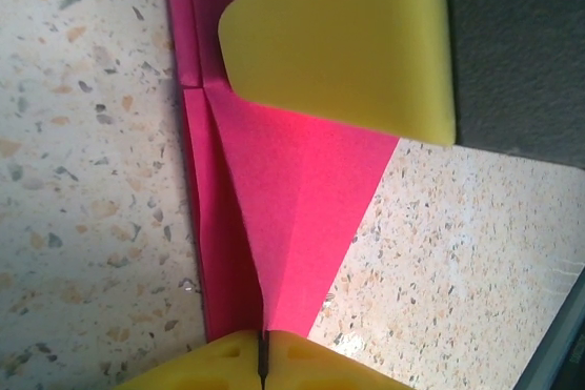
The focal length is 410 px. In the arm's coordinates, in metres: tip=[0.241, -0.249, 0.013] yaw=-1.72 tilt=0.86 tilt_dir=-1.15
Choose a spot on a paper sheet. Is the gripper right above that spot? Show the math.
Paper sheet: at (290, 192)
Where the gripper would land: (249, 346)
Error right in the picture ≈ 0.011 m
Error up in the picture ≈ 0.037 m
Picture right, in the arm's axes = (cos(yaw), sin(yaw)) = (cos(-1.72), sin(-1.72)) = (-0.149, -0.989)
Picture up, in the arm's axes = (-sin(yaw), cos(yaw)) = (0.989, -0.149)
Move = error right * picture right + error up * picture up = 0.011 * (-0.149, -0.989) + 0.037 * (0.989, -0.149) = (0.035, -0.016) m
Target = tip + move = (0.241, -0.249) + (0.035, -0.016) = (0.276, -0.265) m
Distance to move = sqrt(0.035^2 + (-0.016)^2) = 0.038 m
Lined up (within 0.02 m)? 0.038 >= 0.02, so no
